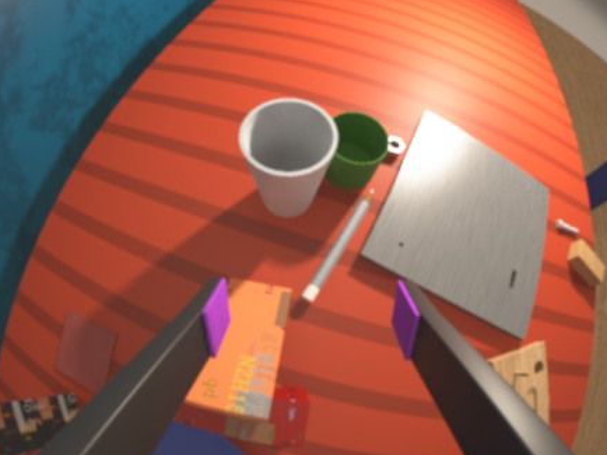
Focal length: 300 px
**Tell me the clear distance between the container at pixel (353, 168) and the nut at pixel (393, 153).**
0.020 m.

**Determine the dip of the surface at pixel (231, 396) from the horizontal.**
39°.

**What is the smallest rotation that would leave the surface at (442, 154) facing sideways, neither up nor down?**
90°.

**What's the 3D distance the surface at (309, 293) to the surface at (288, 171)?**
0.117 m.

